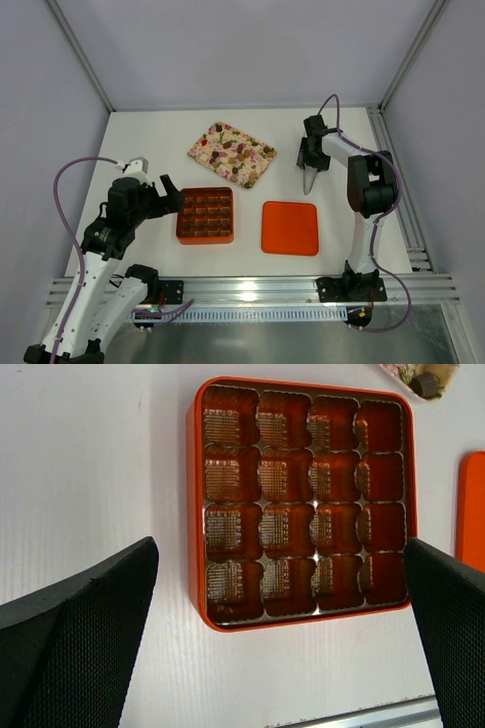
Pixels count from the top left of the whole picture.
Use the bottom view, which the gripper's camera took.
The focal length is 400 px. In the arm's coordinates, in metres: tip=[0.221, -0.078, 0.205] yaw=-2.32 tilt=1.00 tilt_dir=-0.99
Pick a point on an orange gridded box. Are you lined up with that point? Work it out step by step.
Orange gridded box: pixel (197, 501)
Going straight down, the gripper lands at: (203, 542)
Offset right in the picture ≈ -0.011 m
Offset up in the picture ≈ 0.029 m
Picture right, in the arm's axes = (cos(yaw), sin(yaw)) = (cos(-2.32), sin(-2.32)) = (-0.681, -0.732)
Picture up, in the arm's axes = (-sin(yaw), cos(yaw)) = (0.732, -0.681)
Move = offset right × picture right + offset up × picture up = -0.011 × (-0.681, -0.732) + 0.029 × (0.732, -0.681) = (0.029, -0.012) m
Target = tip + move = (0.221, -0.078) + (0.029, -0.012) = (0.250, -0.090) m
Distance to move = √(0.029² + (-0.012)²) = 0.031 m
Lined up (within 0.02 m)? 0.031 ≥ 0.02, so no
